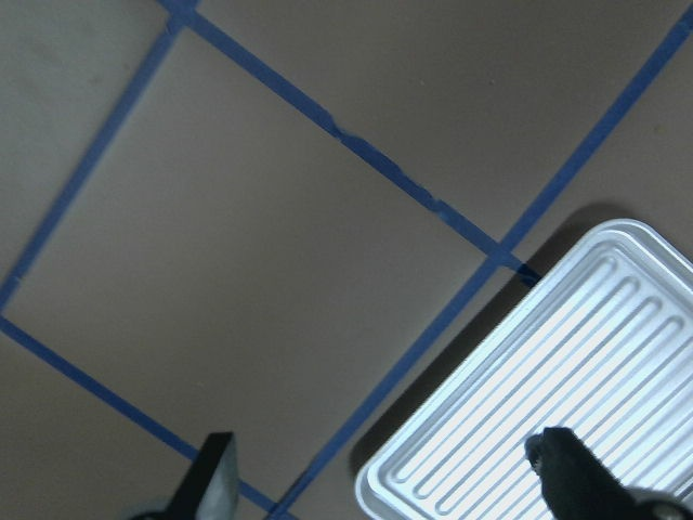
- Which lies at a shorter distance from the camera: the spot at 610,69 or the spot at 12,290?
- Pretty sure it's the spot at 610,69.
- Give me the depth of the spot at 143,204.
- Estimated at 0.321 m.
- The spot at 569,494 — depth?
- Somewhere near 0.127 m.
